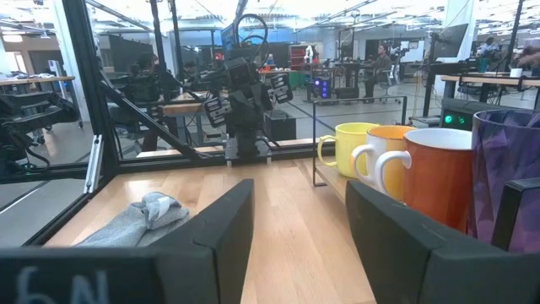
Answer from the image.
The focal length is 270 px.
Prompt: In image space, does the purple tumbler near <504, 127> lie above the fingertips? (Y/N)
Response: Y.

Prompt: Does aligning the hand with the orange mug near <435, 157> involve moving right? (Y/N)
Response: Y.

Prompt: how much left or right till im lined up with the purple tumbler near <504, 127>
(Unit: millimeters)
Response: Looks like 194 mm to the right.

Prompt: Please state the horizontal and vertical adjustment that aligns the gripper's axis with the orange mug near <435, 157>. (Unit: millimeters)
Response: The sideways and vertical offset from the gripper's axis to the orange mug near <435, 157> is 175 mm to the right and 55 mm down.

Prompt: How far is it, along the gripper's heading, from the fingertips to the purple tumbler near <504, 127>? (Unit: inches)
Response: 5.1 in or so.

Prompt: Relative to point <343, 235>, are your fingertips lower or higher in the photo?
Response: The fingertips are higher in the photo.

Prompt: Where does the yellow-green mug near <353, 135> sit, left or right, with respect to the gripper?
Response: Pretty sure it's right.

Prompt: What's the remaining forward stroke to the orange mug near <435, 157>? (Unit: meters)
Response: Estimated 0.184 m.

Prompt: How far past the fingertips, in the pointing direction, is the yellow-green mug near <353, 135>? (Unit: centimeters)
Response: 35.8 cm forward.

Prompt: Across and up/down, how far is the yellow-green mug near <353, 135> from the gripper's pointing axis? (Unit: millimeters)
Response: The gripper should go 136 mm to the right and 83 mm down.

